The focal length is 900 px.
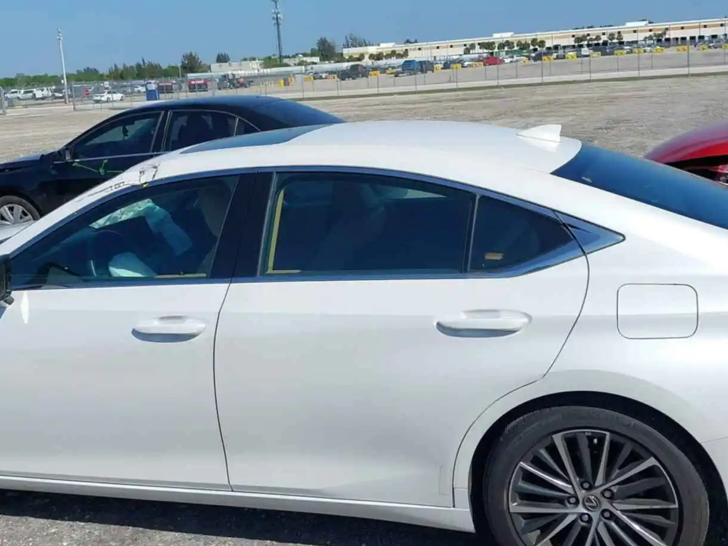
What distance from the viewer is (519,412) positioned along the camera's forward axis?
317 cm

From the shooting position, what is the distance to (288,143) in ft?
12.2

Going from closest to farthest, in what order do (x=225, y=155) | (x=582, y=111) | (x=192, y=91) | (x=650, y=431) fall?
(x=650, y=431), (x=225, y=155), (x=582, y=111), (x=192, y=91)

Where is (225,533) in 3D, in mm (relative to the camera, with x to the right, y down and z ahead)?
(-587, 1099, 3838)

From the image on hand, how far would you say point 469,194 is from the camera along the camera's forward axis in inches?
129

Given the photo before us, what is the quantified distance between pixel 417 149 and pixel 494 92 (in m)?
37.1

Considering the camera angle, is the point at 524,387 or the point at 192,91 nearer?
the point at 524,387

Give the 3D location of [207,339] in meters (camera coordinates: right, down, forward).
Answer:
(-0.58, 0.25, 3.35)

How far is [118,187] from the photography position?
12.0 feet

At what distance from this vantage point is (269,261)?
11.2 ft

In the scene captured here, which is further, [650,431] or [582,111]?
[582,111]

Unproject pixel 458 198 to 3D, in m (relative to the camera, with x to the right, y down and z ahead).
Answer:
(0.34, -0.28, 3.30)

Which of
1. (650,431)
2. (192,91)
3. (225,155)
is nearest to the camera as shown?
(650,431)

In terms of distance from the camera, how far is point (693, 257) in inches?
122

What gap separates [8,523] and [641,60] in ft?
188

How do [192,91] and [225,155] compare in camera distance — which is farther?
[192,91]

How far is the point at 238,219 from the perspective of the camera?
3497 millimetres

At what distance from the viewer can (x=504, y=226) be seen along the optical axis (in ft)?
10.6

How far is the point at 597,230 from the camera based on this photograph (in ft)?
10.4

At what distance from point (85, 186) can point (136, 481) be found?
21.5ft

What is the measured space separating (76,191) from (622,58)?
5908 centimetres

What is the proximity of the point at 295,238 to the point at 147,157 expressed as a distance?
6141mm

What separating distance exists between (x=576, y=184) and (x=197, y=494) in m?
1.89
